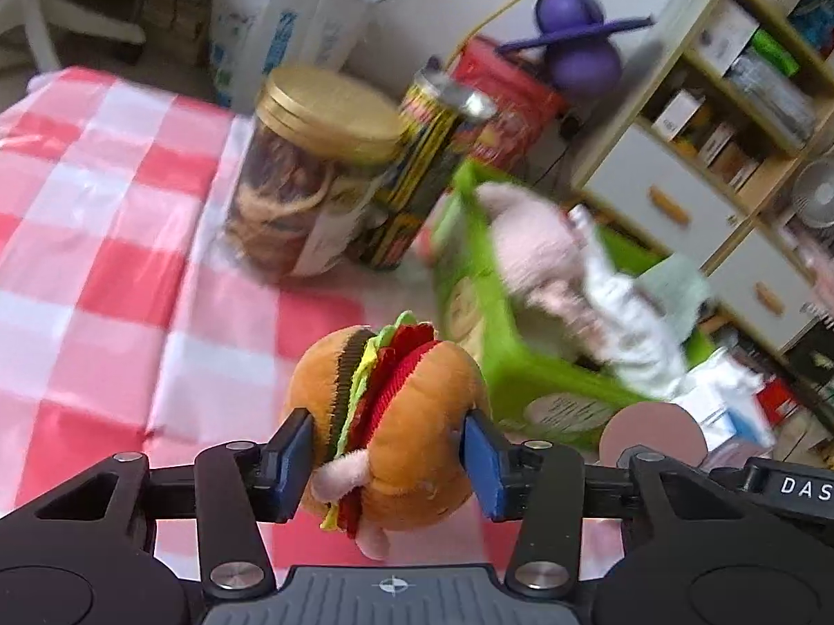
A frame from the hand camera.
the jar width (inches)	2.8
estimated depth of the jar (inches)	9.4
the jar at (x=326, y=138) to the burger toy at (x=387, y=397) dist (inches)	5.9
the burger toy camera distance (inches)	5.4
